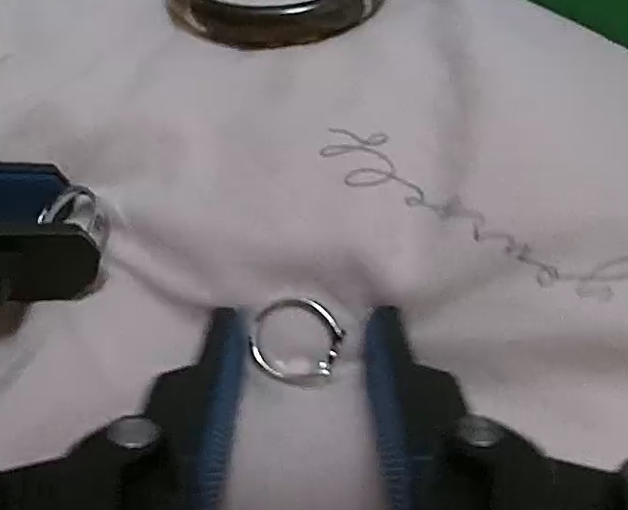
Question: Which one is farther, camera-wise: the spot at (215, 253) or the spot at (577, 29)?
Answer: The spot at (577, 29)

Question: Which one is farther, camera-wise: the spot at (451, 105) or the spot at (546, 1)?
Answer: The spot at (546, 1)

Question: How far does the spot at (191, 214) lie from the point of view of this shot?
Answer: Roughly 12.5 cm

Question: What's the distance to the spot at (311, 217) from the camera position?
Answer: Roughly 12.2 cm

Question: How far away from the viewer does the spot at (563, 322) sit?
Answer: Roughly 10.6 cm

